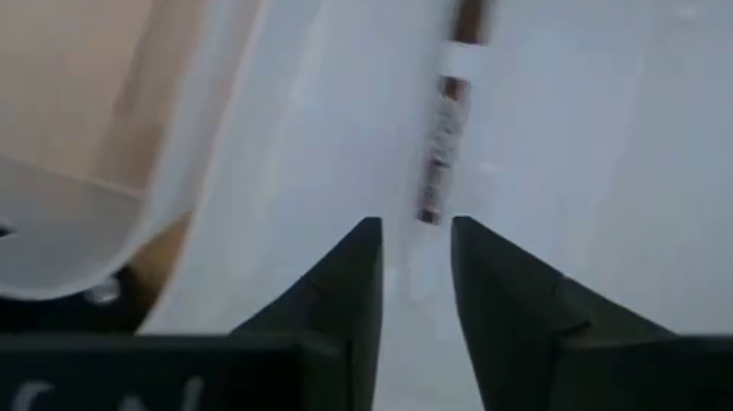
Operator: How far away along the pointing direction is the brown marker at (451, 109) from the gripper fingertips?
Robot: About 8.6 centimeters
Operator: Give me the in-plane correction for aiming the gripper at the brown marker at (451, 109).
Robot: Right: 1.8 centimeters, up: 0.9 centimeters
